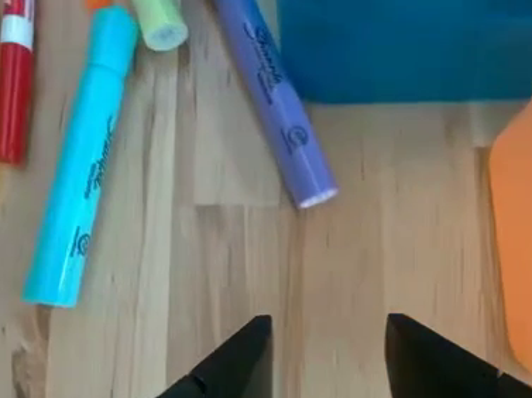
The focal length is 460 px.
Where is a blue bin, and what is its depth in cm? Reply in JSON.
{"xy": [371, 50], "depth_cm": 16.2}
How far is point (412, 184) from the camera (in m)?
0.202
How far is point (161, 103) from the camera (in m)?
0.195
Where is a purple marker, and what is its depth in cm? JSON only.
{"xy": [302, 163], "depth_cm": 17.9}
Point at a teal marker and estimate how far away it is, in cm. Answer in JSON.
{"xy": [67, 230], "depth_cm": 16.6}
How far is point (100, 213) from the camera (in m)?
0.186
